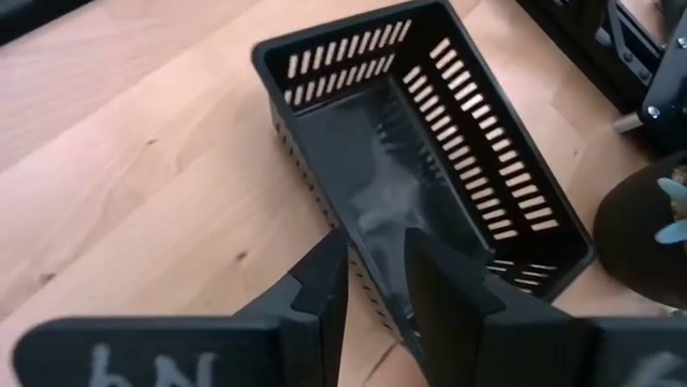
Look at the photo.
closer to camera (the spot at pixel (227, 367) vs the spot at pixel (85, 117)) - The spot at pixel (227, 367)
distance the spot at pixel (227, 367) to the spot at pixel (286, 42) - 5.2 inches
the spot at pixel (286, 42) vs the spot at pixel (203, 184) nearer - The spot at pixel (286, 42)
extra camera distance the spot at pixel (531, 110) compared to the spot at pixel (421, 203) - 2.1 inches
